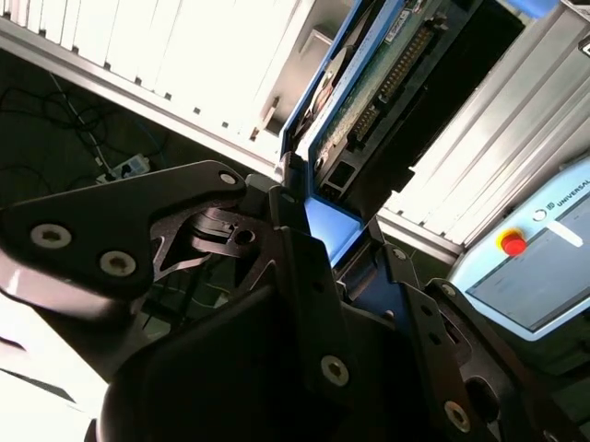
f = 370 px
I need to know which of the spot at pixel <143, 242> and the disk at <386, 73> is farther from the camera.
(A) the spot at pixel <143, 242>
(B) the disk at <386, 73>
(B)
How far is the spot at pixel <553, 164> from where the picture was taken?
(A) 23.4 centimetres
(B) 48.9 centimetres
(B)
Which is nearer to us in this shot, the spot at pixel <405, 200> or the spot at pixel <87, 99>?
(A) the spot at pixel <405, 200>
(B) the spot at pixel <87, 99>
(A)
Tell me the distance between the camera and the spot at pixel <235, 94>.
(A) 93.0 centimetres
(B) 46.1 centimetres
(B)
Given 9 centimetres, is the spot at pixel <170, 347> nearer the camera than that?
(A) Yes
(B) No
(A)
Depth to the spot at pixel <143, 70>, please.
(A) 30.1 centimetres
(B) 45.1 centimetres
(B)
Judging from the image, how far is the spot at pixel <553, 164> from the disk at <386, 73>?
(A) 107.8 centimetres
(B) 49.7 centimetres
(B)
